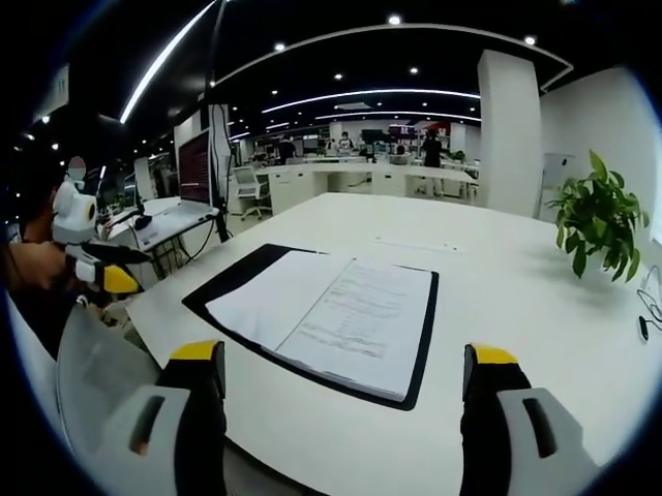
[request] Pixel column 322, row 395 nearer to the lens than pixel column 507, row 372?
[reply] No.
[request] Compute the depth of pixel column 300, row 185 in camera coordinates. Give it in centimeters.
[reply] 269.4
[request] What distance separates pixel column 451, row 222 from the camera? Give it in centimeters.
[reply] 74.2
